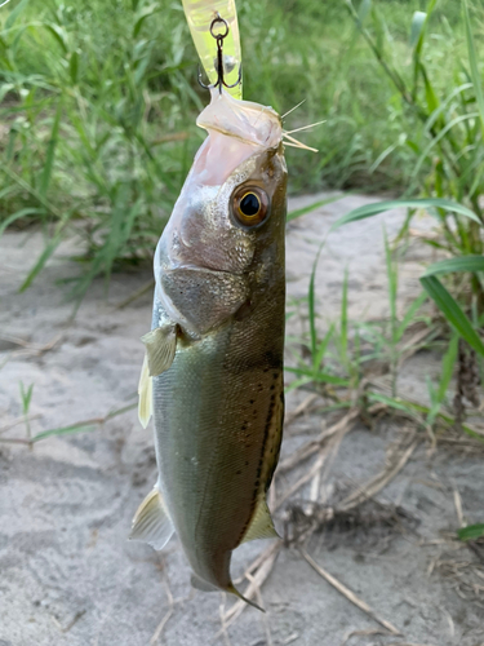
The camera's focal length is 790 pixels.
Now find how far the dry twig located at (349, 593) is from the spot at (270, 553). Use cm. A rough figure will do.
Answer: About 8 cm, straight-line.
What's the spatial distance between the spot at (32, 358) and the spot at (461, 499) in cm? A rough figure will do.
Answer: Just about 54 cm.
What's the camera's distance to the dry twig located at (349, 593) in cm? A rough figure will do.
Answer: I'd estimate 67 cm.
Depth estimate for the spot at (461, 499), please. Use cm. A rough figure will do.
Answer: Somewhere near 76 cm.
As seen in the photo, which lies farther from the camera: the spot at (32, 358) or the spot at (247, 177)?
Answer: My answer is the spot at (32, 358).
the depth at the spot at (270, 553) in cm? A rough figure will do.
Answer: It's about 71 cm away.
